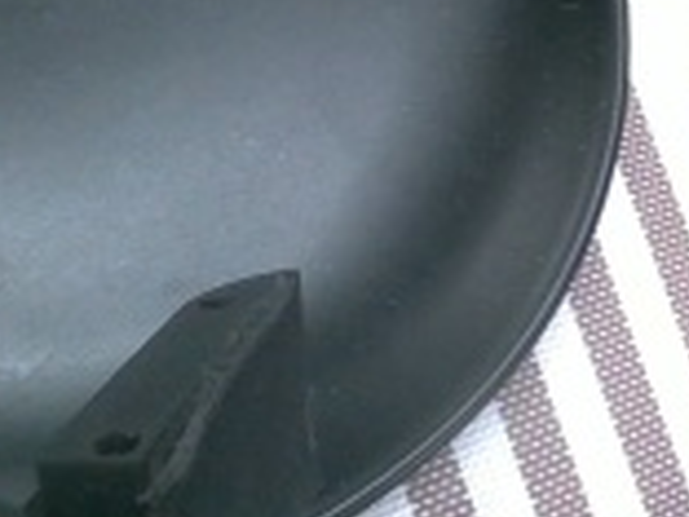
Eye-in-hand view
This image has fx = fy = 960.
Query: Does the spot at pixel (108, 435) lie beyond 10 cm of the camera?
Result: no
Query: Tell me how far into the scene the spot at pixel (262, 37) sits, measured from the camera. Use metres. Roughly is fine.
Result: 0.18 m
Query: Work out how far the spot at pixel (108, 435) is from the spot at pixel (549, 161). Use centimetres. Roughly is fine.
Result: 12 cm
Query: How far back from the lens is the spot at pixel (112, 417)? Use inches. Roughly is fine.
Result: 3 in
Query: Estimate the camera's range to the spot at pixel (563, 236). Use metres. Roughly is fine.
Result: 0.17 m
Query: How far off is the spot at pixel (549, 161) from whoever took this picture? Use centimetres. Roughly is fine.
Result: 17 cm
